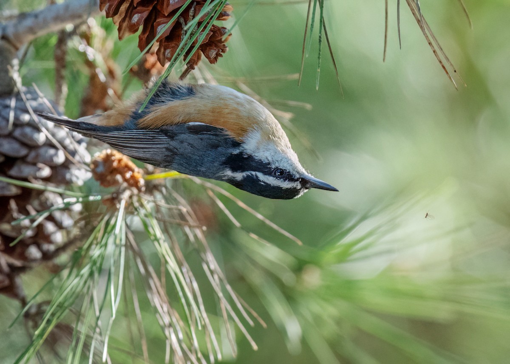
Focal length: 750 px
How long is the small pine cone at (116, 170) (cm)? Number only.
2.0
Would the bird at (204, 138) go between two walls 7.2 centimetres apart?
yes
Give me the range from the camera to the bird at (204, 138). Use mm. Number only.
278
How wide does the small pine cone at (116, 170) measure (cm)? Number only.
1.2
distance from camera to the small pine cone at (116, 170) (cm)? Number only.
26.5
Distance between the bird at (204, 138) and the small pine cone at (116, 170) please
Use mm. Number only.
35
